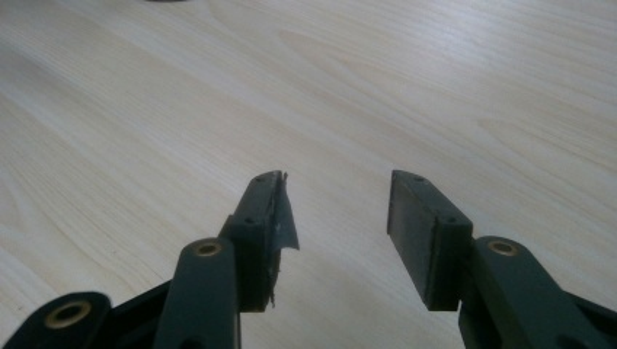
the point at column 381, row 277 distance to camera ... 0.155m
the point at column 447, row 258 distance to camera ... 0.074m
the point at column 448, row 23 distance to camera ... 0.226m
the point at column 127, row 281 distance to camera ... 0.161m
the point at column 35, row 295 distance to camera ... 0.161m
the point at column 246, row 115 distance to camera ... 0.201m
